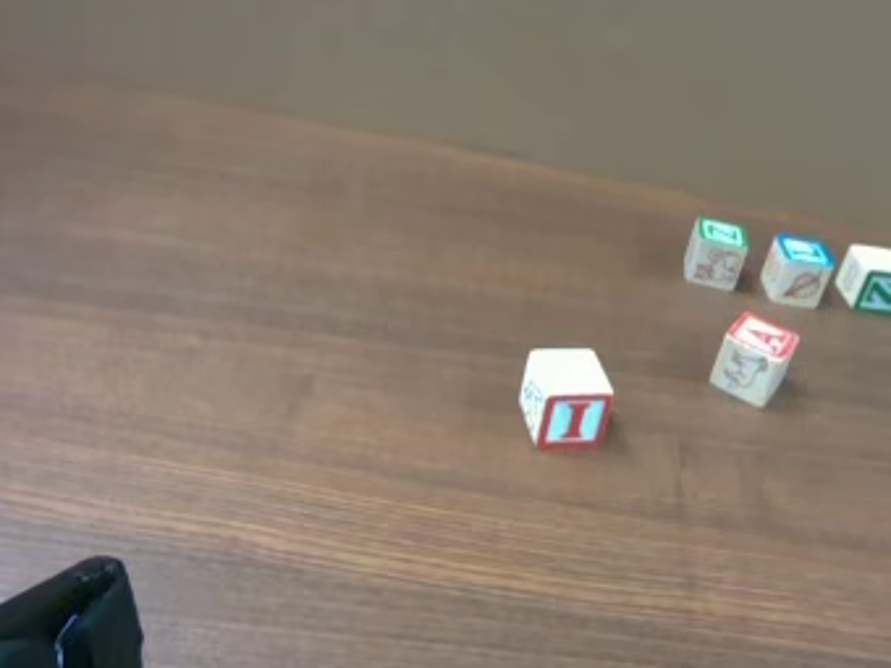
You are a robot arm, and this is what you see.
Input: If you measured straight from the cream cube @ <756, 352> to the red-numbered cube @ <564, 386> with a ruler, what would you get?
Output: around 10.7 cm
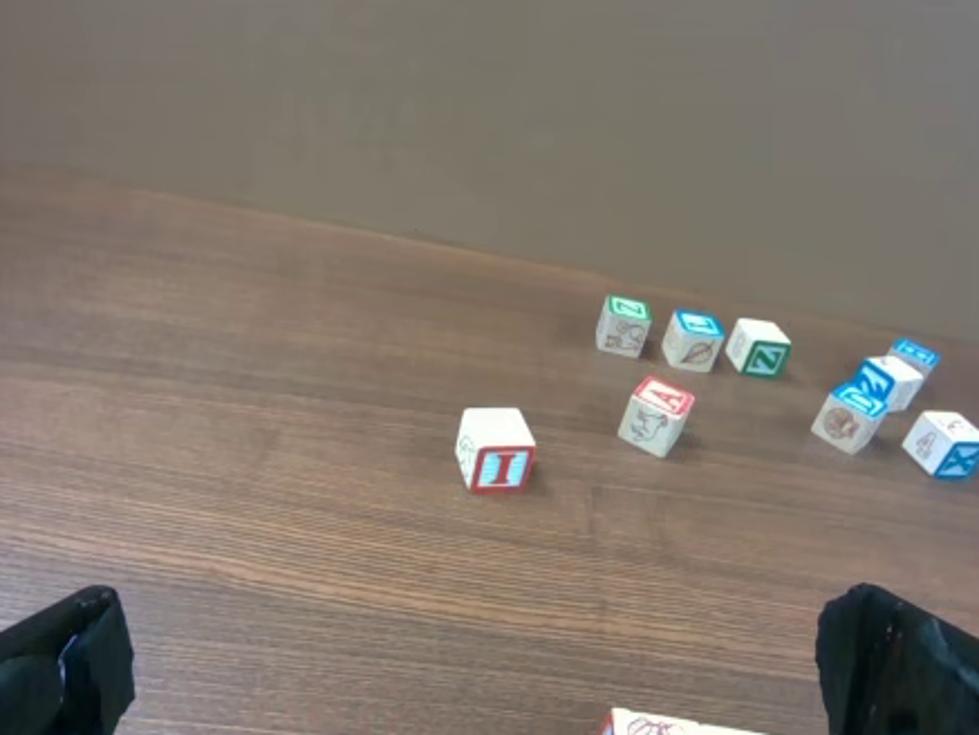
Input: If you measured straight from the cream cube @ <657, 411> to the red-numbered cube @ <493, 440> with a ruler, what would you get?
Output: around 10.8 cm
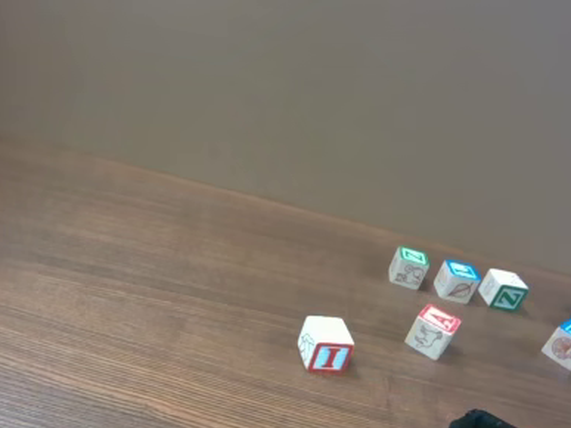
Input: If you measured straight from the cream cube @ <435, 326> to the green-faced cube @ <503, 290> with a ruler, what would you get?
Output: around 14.7 cm
